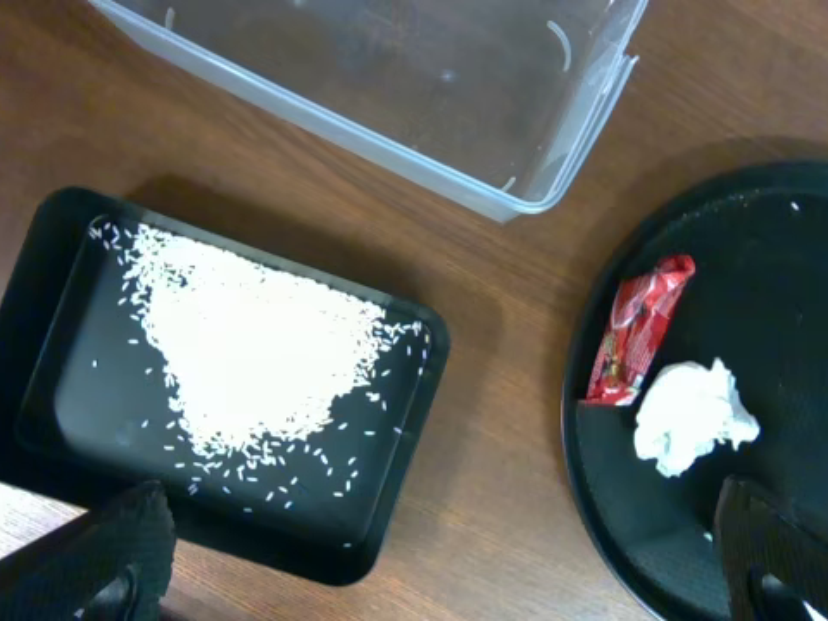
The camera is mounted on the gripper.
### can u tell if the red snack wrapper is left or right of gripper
Right.

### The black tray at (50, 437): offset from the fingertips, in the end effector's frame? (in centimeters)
Left: 26.6 centimetres, then down: 16.7 centimetres, then forward: 22.5 centimetres.

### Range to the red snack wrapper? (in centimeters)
36.9 centimetres.

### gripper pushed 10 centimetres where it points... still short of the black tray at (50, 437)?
Yes.

